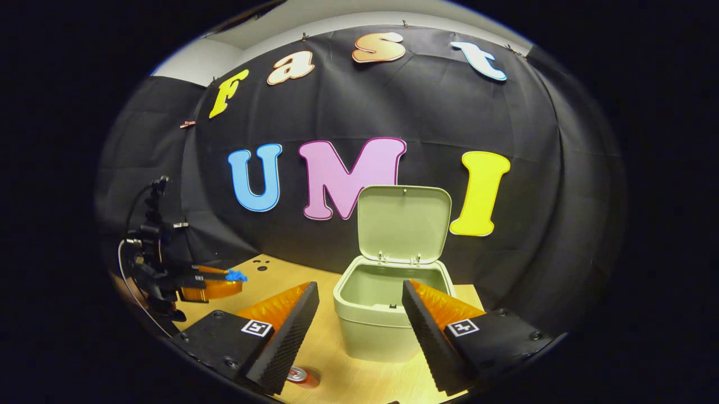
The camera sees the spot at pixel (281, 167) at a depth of 23.5 in.
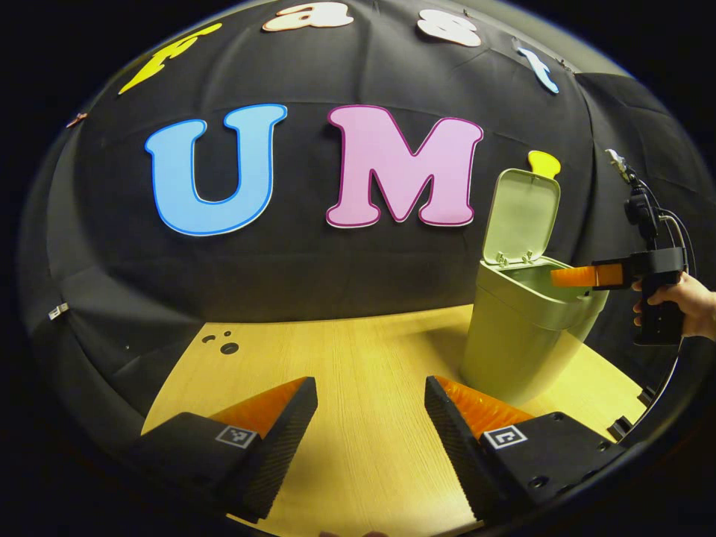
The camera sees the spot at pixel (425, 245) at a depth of 20.8 in.
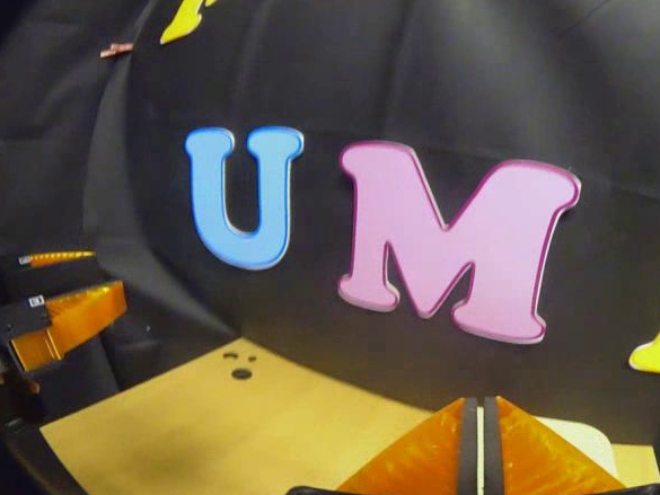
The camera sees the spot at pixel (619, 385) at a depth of 15.8 in.
